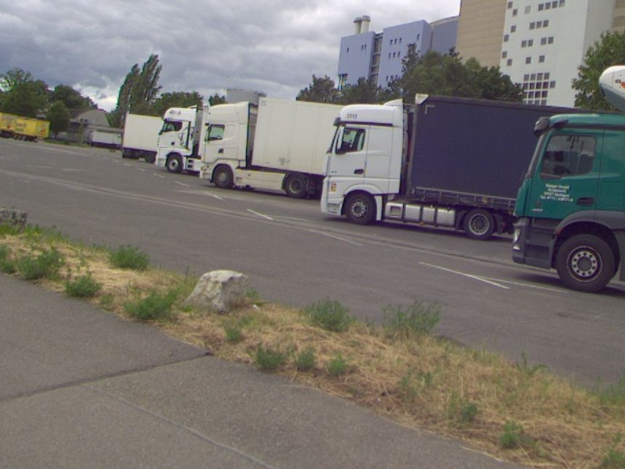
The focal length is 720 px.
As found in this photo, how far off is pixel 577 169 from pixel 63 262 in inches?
349

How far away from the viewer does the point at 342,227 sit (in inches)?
828

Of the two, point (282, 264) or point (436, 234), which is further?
point (436, 234)

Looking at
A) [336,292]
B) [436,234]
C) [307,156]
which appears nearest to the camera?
[336,292]

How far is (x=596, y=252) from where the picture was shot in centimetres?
1221

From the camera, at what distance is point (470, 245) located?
1959cm

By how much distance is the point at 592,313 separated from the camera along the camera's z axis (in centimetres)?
967

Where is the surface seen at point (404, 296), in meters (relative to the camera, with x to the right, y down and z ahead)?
(1.19, 0.76, 9.27)

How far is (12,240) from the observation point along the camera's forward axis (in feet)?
27.9

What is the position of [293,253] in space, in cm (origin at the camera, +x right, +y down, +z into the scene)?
(-31, 31, 1266)

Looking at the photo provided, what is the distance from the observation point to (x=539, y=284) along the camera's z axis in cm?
1247

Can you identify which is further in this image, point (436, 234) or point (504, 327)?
point (436, 234)

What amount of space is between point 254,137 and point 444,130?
13.9 meters

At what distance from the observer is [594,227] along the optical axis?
495 inches

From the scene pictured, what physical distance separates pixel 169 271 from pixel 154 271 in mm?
482

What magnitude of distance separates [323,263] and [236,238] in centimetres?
271

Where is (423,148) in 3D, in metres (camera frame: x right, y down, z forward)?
(3.36, -2.48, 21.31)

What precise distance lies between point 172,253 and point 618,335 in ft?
19.7

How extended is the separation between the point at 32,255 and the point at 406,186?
1674cm

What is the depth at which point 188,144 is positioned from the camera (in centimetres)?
4284

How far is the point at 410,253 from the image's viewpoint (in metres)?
15.8

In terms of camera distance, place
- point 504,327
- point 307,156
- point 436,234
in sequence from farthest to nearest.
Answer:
point 307,156, point 436,234, point 504,327
